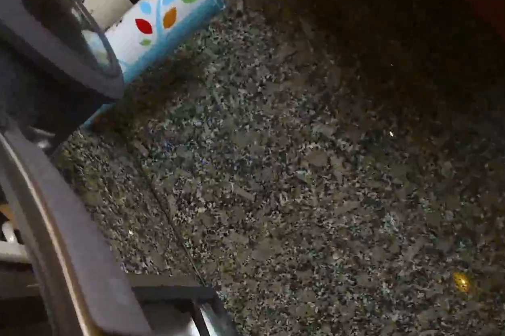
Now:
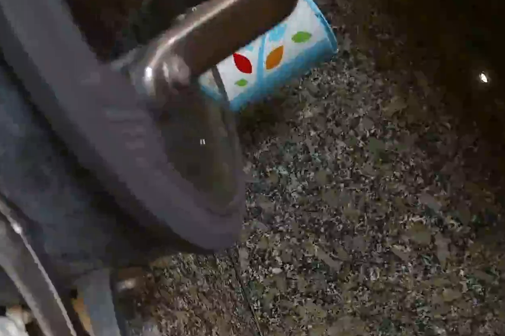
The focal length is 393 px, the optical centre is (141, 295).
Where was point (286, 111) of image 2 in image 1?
[193, 69]
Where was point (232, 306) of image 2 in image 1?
[165, 243]
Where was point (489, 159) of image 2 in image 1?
[371, 84]
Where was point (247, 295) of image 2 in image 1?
[178, 235]
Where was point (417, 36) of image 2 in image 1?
out of view
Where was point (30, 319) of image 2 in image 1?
out of view
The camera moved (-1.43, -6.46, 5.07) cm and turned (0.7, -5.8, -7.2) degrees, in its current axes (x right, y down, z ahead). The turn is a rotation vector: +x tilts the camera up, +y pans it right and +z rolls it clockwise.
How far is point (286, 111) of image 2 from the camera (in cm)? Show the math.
Same point in image 1: (193, 69)
Lens distortion: too large to triangulate
Estimated depth ≈ 45.6 cm
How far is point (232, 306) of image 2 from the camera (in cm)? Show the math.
Same point in image 1: (165, 243)
Lens distortion: small
Corrected for the turn = (165, 243) rotated by (-0.7, 5.8, 7.2) degrees = (211, 253)
Parallax in y = 253 − 306 = -53 px
Pixels from centre = 253 − 295 = -42 px
Depth = (focal length × move down − pixels from centre × move ahead) / parallax = (393 × (-6.46) − (-42) × 5.07) / (-53) = (-2538.78 − (-212.94)) / (-53) = -2325.84 / (-53) = 43.9 cm
